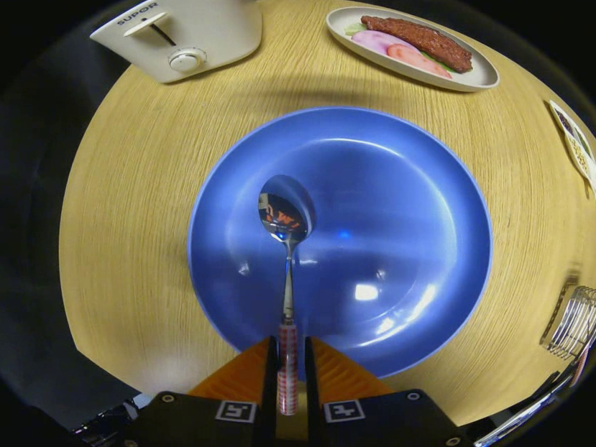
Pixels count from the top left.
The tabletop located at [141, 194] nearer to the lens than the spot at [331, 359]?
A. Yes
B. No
B
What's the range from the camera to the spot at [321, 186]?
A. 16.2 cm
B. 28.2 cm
A
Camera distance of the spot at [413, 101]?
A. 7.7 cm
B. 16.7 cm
B
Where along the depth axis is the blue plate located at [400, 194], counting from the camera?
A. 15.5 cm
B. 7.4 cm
A
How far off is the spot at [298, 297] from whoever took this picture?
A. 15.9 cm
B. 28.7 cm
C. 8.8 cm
A
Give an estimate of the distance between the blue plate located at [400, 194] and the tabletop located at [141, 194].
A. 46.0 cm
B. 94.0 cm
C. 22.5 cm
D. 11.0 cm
C
